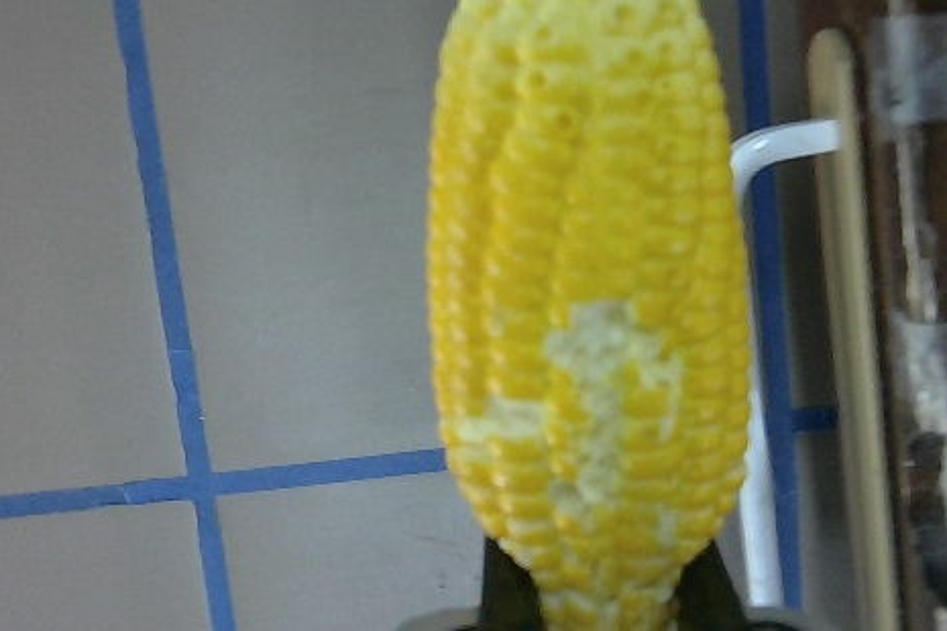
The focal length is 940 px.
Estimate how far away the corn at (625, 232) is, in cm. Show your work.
Real size ≈ 4.1 cm
Endpoints: (430, 239), (737, 229)
Apparent size = sqrt((737 - 430)^2 + (239 - 229)^2) = 307 px
Distance from the camera = focal length * real size / apparent size = 940 * 4.1 / 307 = 12.6 cm
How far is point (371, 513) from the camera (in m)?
0.402
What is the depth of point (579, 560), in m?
0.126
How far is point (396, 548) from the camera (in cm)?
40.4
